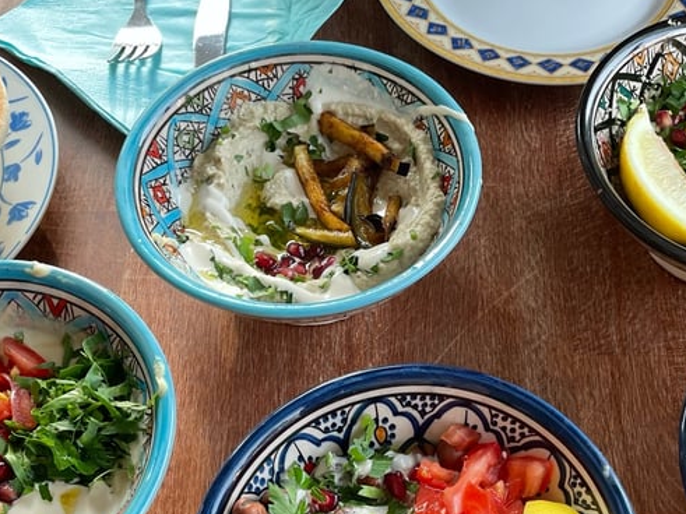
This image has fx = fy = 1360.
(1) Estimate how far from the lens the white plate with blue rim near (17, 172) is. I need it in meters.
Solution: It's about 0.607 m away.
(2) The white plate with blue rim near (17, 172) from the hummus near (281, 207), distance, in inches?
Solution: Straight line: 4.8 in.
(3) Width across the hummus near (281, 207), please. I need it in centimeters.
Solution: 11.8 cm, roughly.
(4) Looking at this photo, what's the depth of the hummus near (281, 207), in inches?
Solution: 23.5 in from the camera.
